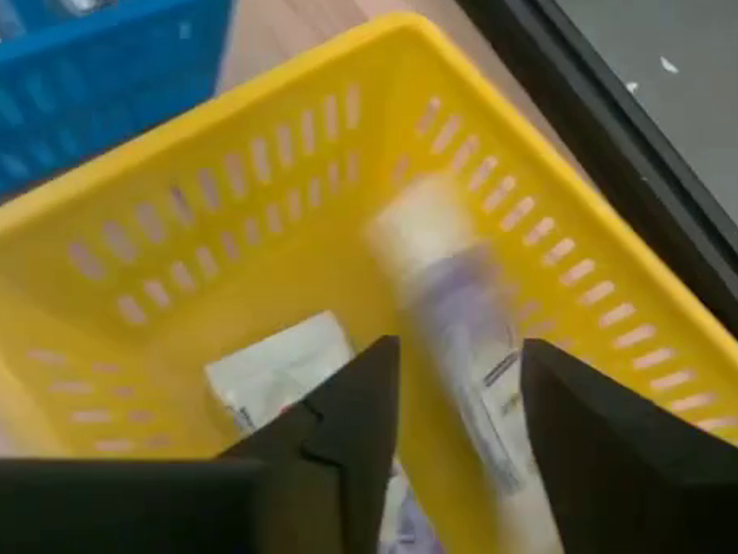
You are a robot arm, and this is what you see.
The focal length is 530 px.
(1) Side of the white packet at x=274, y=369 with respect to the end effector: left or right?
Solution: left
(2) Give the up/down error between the gripper's forward axis and the white packet at x=274, y=369, measured in the wrist camera view. Report lengths in centimetres.
Solution: down 1.2cm
(3) How far is the white tube at x=451, y=322 from my fingertips, in centimetres?
Solution: 3.4cm
(4) How much approach distance remains between the fingertips and the white packet at x=274, y=369, in centimetres?
Solution: 1.4cm
